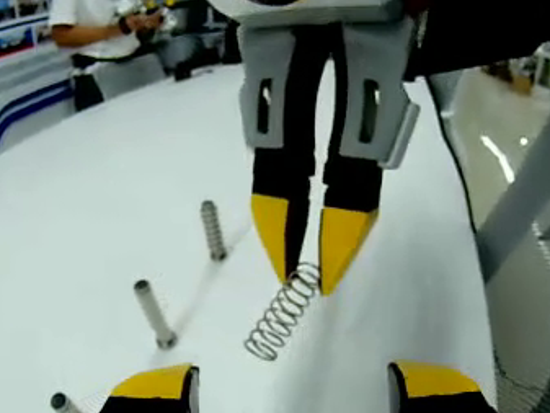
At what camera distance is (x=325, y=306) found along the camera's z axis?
0.834 ft

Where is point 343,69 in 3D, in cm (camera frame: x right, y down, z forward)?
(2.9, -5.9, 14.0)

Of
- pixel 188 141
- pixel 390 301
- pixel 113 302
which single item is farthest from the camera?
pixel 188 141

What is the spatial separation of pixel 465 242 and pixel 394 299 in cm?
11.1

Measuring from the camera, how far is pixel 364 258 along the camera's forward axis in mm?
298

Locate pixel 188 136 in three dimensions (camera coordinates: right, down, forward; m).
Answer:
(-0.170, -0.137, 0.653)

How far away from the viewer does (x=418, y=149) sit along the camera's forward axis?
50.3 centimetres

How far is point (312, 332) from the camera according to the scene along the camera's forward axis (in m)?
0.23

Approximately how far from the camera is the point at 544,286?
8.44 inches

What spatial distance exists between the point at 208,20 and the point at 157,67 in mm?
1453

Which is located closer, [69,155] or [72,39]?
[69,155]

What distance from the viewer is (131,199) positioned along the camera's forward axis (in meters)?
0.44

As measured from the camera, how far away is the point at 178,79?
1.34 m

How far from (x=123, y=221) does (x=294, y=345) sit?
26.9 centimetres

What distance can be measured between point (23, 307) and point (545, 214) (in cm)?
49.0

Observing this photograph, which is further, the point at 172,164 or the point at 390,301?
the point at 172,164

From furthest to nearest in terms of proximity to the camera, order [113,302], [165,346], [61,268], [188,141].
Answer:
[188,141], [61,268], [113,302], [165,346]

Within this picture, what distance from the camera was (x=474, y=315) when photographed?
22.3 centimetres

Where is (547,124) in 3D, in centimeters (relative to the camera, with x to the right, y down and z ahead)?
(23.9, -7.2, 22.9)

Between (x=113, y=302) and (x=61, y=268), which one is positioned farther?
(x=61, y=268)

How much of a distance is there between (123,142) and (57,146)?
0.771ft

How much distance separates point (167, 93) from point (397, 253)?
1048 mm

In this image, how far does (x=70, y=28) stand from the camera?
1.02 m
